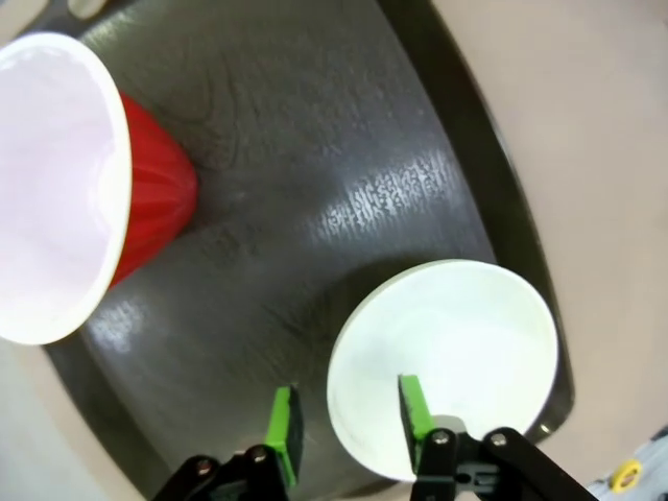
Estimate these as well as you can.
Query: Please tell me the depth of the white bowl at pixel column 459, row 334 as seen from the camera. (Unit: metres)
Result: The depth is 0.163 m.
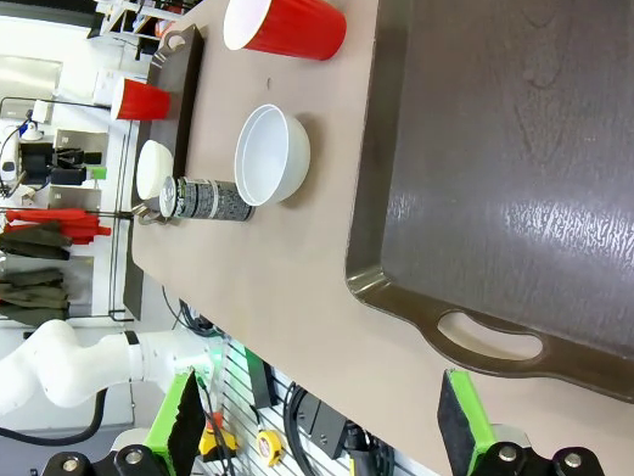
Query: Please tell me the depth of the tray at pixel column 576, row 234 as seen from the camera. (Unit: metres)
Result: The depth is 0.255 m.
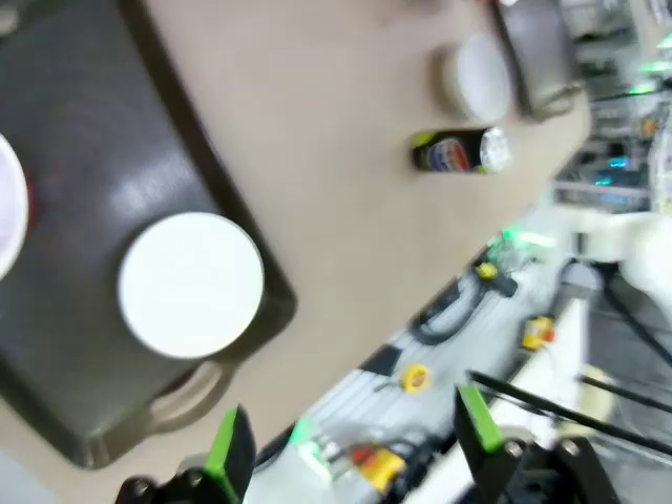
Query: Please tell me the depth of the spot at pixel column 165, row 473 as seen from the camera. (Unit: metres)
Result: The depth is 0.336 m.
